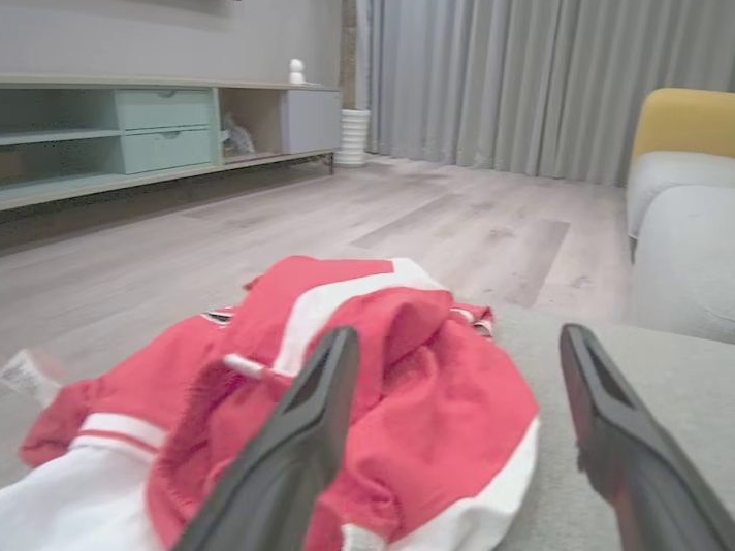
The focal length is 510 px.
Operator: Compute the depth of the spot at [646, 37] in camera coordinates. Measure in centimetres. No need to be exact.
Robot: 307 centimetres
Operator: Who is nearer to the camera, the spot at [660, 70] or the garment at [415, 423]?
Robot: the garment at [415, 423]
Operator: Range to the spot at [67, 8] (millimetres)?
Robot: 2016 millimetres
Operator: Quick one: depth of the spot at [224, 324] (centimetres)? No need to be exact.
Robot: 33 centimetres
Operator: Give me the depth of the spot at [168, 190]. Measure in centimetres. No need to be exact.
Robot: 257 centimetres
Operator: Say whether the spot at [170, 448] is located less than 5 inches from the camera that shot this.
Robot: no
